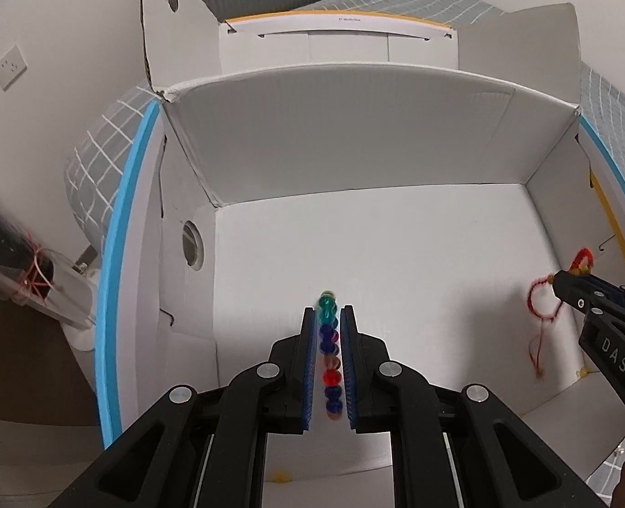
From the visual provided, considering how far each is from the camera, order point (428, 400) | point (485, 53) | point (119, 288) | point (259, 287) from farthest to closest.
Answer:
point (485, 53)
point (259, 287)
point (119, 288)
point (428, 400)

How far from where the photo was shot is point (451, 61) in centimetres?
30.7

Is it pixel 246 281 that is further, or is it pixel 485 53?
pixel 485 53

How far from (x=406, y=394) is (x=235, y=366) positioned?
147mm

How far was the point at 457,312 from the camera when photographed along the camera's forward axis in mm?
190

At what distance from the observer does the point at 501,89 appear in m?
0.14

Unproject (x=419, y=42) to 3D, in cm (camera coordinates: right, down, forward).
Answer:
(14.7, -30.0, 29.4)

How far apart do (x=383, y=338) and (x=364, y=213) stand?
3.99 inches

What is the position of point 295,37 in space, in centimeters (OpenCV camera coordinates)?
(-2.5, -27.8, 28.4)

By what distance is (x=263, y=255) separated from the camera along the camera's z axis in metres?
0.21

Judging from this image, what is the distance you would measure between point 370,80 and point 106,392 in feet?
0.64

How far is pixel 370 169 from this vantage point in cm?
21.3

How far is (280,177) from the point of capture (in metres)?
0.21

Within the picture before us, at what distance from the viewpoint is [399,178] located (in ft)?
0.74

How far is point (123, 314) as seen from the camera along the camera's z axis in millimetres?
86

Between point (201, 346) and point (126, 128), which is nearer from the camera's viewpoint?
point (201, 346)

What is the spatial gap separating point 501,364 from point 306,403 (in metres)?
0.18

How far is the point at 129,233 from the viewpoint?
9.8cm

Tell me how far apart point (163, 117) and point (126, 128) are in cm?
24.3

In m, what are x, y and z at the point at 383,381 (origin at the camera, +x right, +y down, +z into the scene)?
(0.019, 0.035, 0.070)

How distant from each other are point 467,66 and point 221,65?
0.34m

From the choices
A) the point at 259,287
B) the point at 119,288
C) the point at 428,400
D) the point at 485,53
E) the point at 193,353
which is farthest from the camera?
the point at 485,53

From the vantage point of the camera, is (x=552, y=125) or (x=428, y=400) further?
(x=552, y=125)
